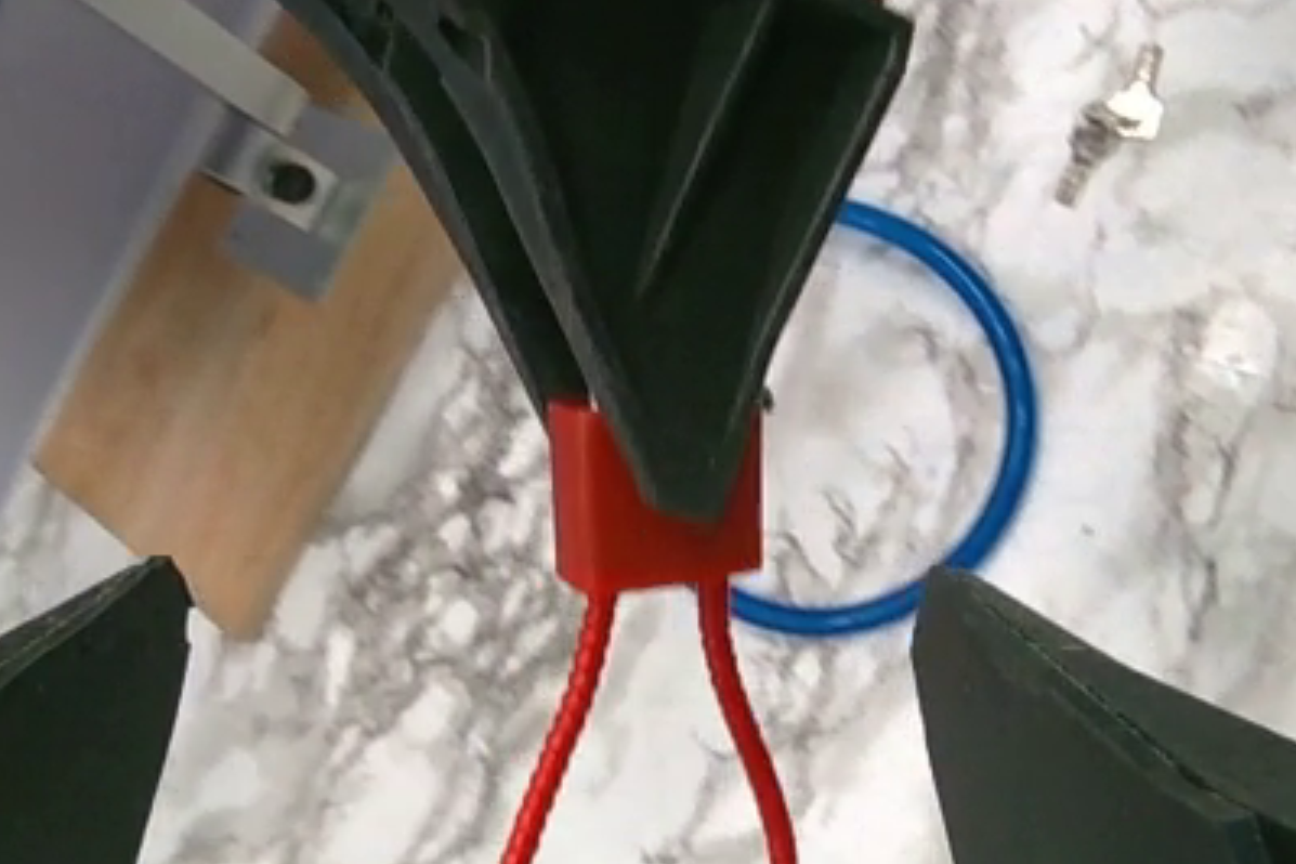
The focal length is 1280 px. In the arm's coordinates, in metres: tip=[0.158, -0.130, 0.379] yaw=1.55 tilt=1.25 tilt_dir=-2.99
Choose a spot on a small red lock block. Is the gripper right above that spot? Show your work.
Small red lock block: at (618, 547)
Where the gripper would land: (1063, 790)
Offset right in the picture ≈ -0.015 m
Offset up in the picture ≈ 0.020 m
Picture right, in the arm's axes = (cos(yaw), sin(yaw)) = (cos(1.55), sin(1.55)) = (0.021, 1.000)
Picture up, in the arm's axes = (-sin(yaw), cos(yaw)) = (-1.000, 0.021)
Move = offset right × picture right + offset up × picture up = -0.015 × (0.021, 1.000) + 0.020 × (-1.000, 0.021) = (-0.020, -0.015) m
Goal = tip + move = (0.158, -0.130) + (-0.020, -0.015) = (0.138, -0.145) m
Length of the move = √((-0.020)² + (-0.015)²) = 0.025 m
Lined up (within 0.02 m)? 0.025 ≥ 0.02, so no
